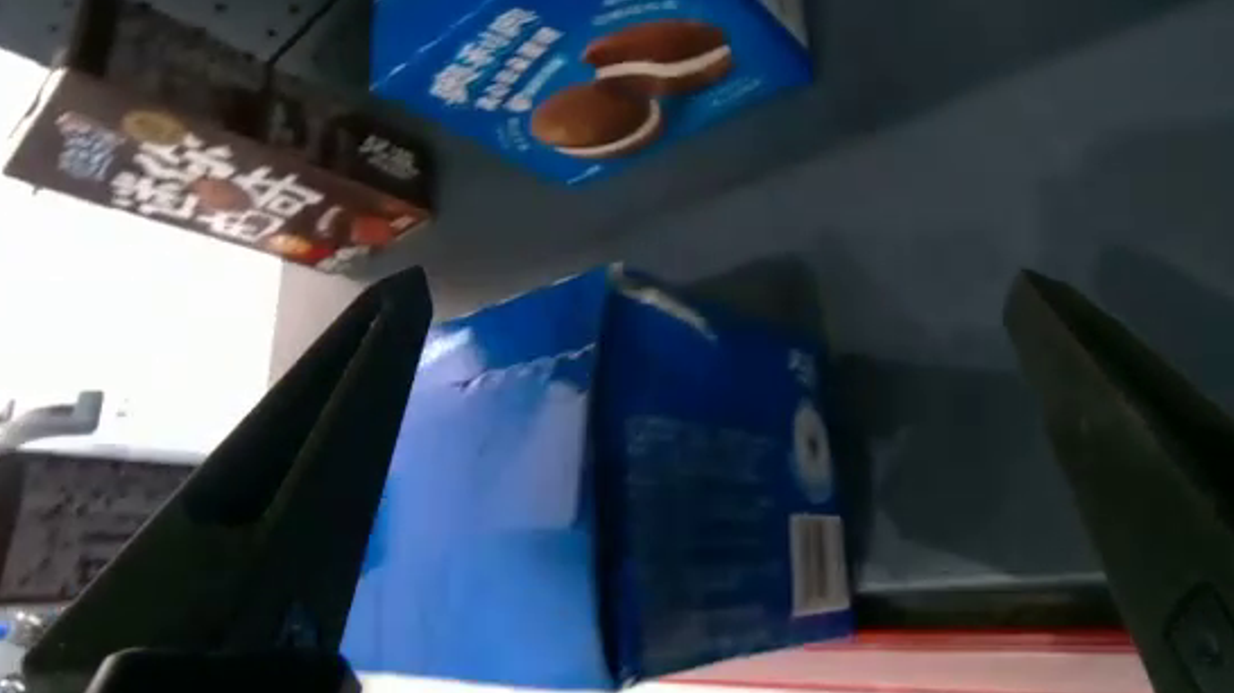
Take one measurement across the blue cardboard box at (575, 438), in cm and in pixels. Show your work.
Physical size ≈ 7.6 cm
Edges: (559, 285), (603, 690)
Size in pixels = √((603 − 559)² + (690 − 285)²) = 407 px
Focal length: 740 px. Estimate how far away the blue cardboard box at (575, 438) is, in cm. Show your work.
Depth = focal length × physical size ÷ size in pixels = 740 × 7.6 ÷ 407 = 13.8 cm
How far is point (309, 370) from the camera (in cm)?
9.8
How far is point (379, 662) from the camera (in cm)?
16.4
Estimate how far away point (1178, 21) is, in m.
0.17
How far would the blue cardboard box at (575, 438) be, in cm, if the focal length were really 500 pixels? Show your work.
Depth = focal length × physical size ÷ size in pixels = 500 × 7.6 ÷ 407 = 9.3 cm
